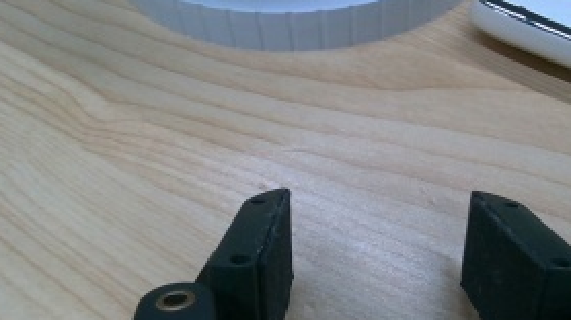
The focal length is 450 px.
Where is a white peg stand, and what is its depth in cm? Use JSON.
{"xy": [247, 7], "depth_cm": 14.5}
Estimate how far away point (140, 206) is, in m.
0.125
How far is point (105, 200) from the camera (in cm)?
12.6
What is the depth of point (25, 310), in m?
0.111
